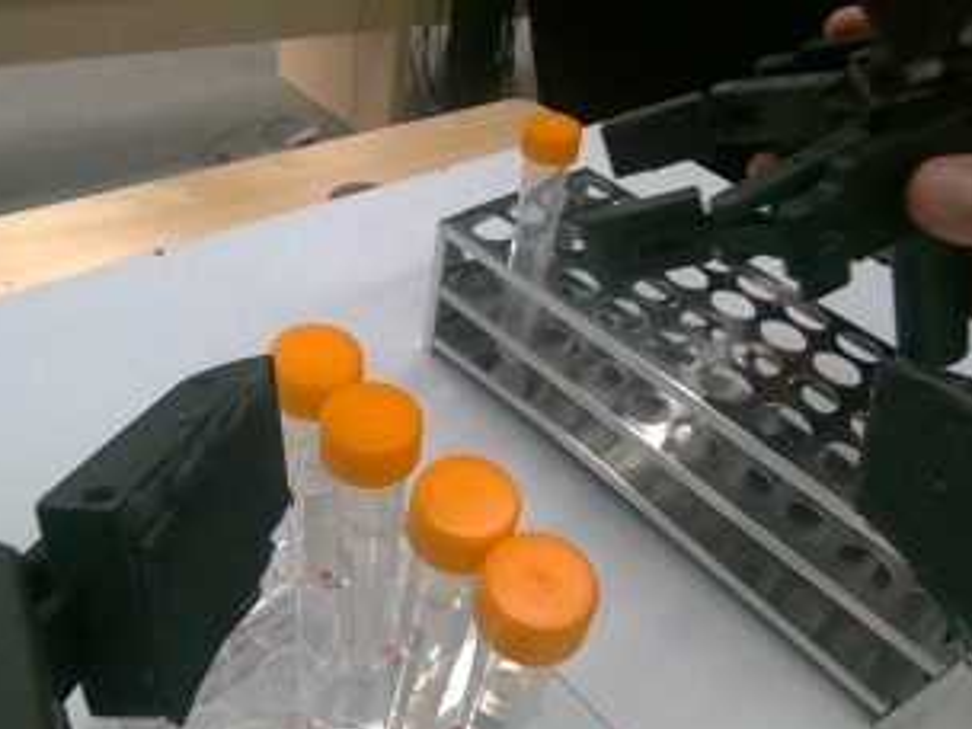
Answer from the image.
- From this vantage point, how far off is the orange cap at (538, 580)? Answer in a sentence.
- The orange cap at (538, 580) has a depth from the camera of 11.9cm.
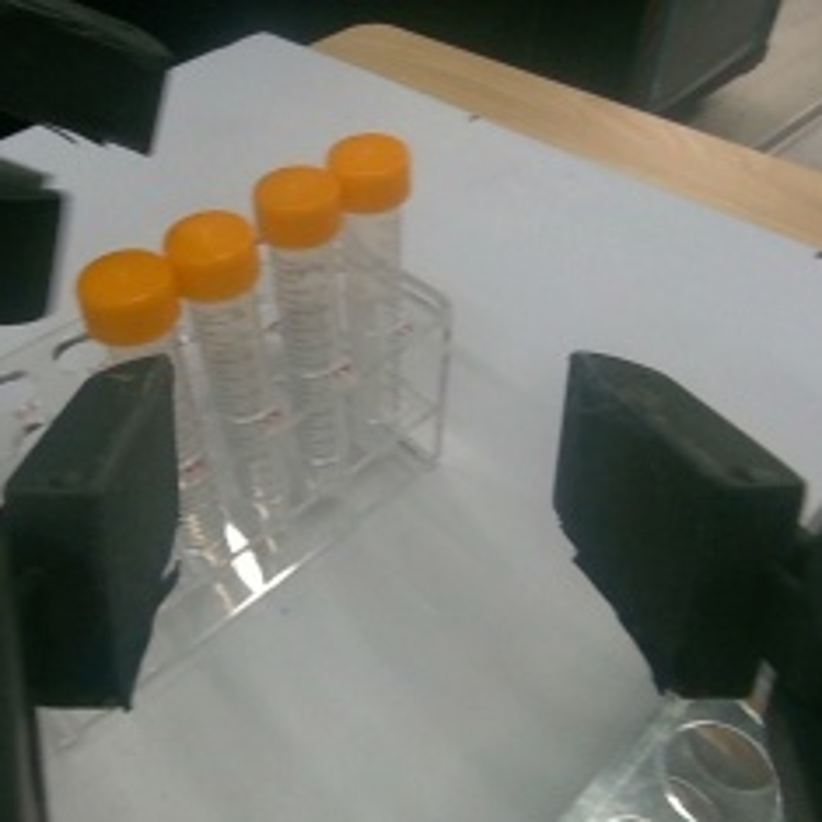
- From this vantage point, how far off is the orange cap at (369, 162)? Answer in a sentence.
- The orange cap at (369, 162) has a depth from the camera of 18.5cm.
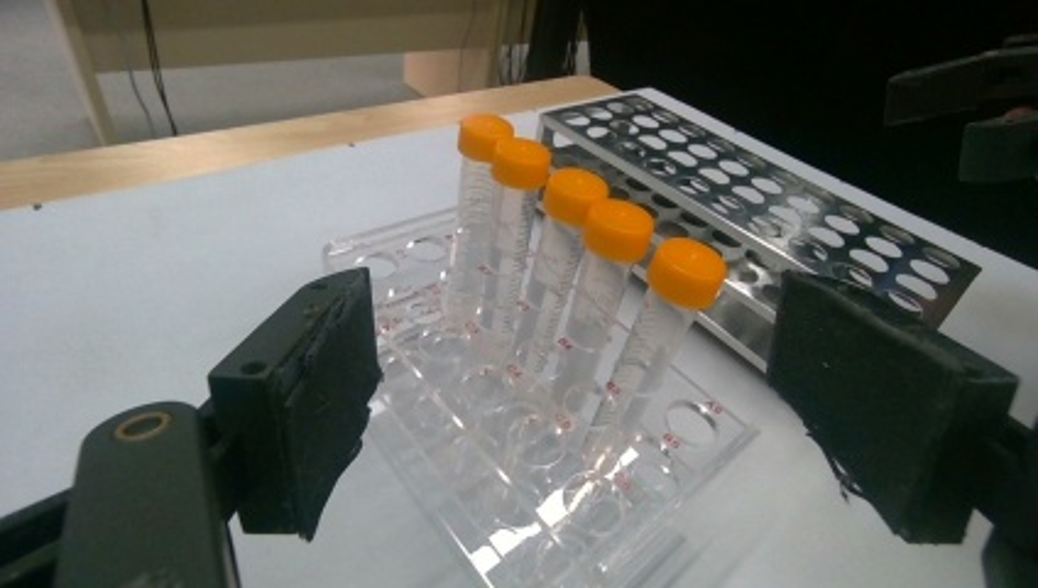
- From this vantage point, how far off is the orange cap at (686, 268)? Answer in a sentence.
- The orange cap at (686, 268) has a depth from the camera of 14.8cm.
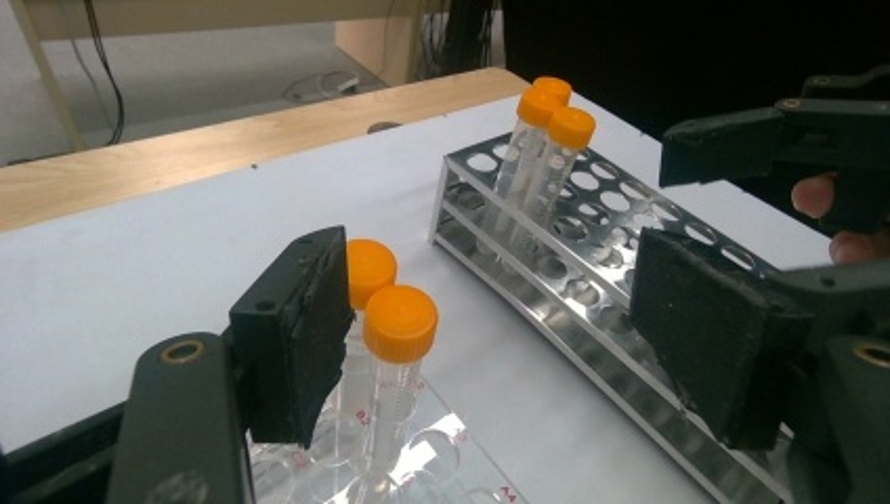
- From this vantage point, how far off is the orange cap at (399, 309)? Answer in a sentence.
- The orange cap at (399, 309) has a depth from the camera of 12.8cm.
